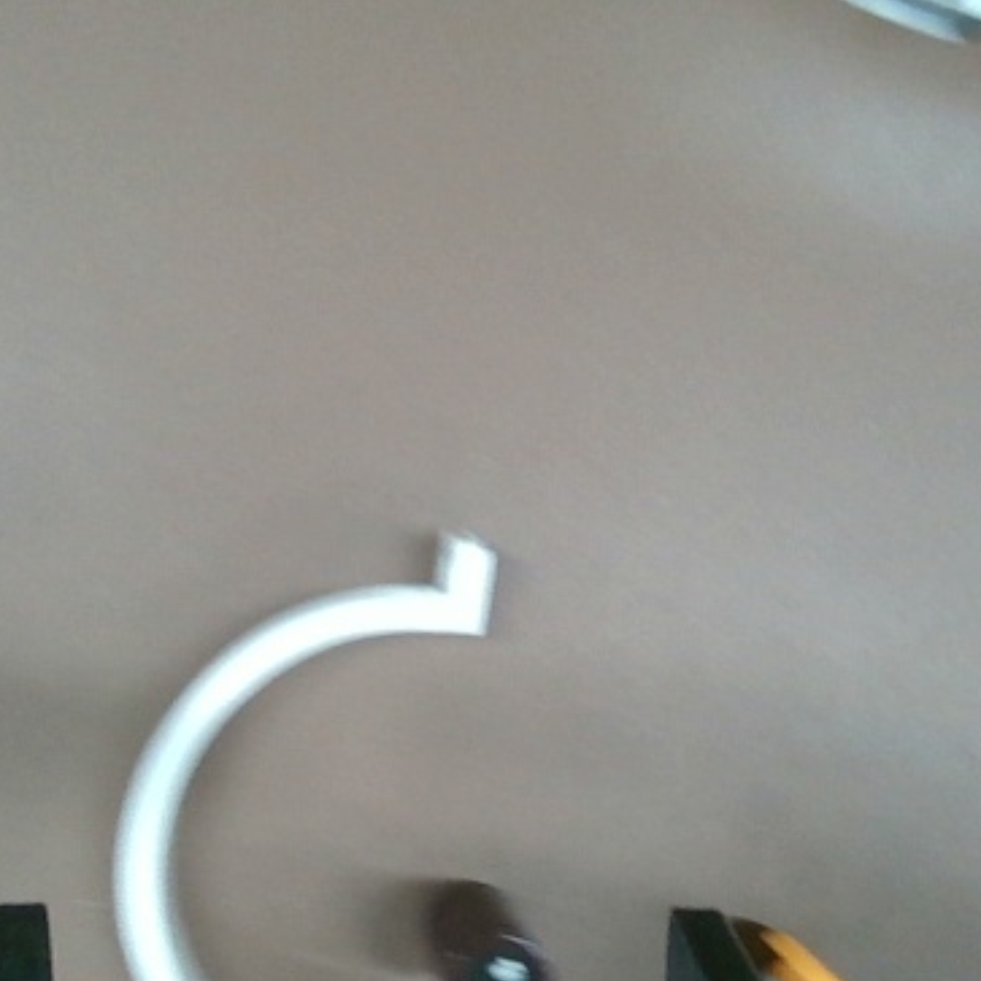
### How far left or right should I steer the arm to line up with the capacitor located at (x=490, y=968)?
Right by 0.028 m.

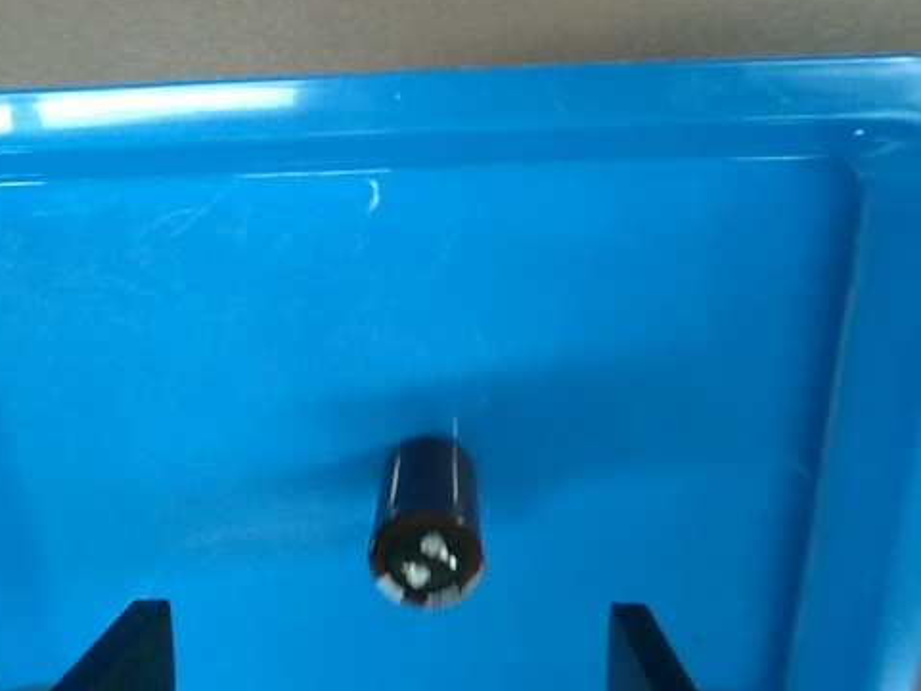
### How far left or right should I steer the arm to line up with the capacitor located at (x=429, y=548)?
Right by 0.008 m.

